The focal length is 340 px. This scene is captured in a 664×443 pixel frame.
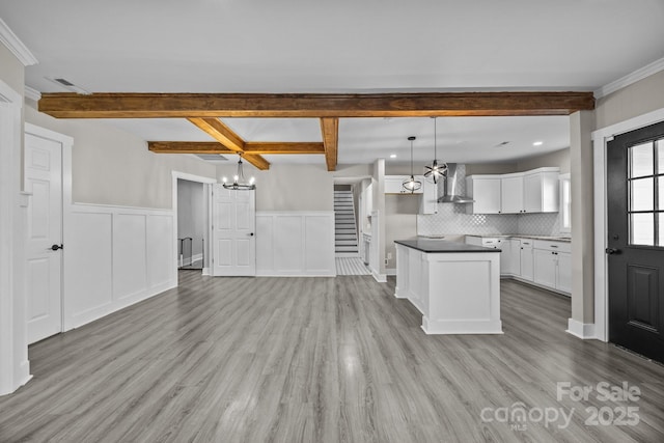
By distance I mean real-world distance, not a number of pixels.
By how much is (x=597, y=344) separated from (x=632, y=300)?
56 centimetres

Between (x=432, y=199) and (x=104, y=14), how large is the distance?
6388mm

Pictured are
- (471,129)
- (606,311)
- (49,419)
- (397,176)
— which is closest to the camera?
(49,419)

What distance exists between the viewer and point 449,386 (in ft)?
8.32

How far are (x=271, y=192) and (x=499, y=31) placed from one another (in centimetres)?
600

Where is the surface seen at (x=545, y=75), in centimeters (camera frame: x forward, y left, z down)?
(320, -203, -139)

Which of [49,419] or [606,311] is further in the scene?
[606,311]

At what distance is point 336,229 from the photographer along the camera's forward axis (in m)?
12.4

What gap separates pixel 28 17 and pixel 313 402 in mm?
3261

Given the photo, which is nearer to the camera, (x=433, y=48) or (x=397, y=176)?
(x=433, y=48)

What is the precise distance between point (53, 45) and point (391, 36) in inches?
103

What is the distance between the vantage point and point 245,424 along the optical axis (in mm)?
2080

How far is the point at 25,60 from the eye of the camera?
274 centimetres

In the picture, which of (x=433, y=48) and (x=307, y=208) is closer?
(x=433, y=48)

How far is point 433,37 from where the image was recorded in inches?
100

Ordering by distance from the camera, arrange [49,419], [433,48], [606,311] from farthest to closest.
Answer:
[606,311]
[433,48]
[49,419]

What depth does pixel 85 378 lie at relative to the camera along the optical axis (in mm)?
2717

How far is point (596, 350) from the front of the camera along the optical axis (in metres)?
3.27

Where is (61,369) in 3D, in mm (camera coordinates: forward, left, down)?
(2877, 2316, 1272)

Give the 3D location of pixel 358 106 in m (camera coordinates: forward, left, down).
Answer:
(3.61, -0.28, -1.24)

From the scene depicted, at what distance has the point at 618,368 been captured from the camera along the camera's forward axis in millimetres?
2848

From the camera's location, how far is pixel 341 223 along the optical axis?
41.1 feet

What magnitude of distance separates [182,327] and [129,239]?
199cm
